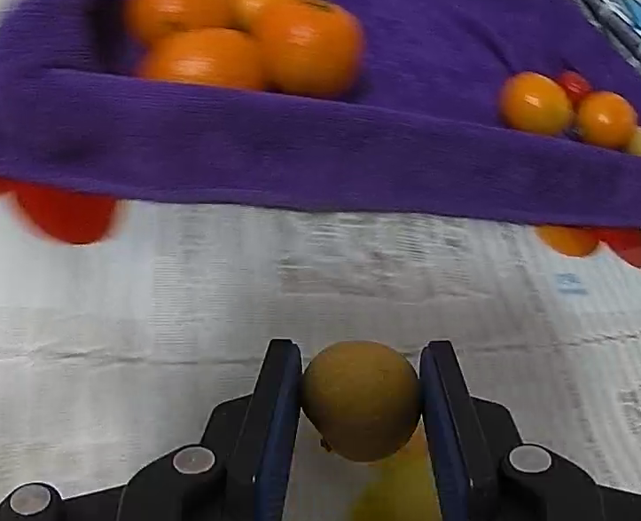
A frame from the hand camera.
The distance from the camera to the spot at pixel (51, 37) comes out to 5.2 in.
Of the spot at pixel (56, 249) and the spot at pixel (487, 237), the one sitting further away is the spot at pixel (487, 237).
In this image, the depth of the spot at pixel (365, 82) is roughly 9.2 in.
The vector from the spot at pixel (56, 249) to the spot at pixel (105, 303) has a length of 0.9 in.
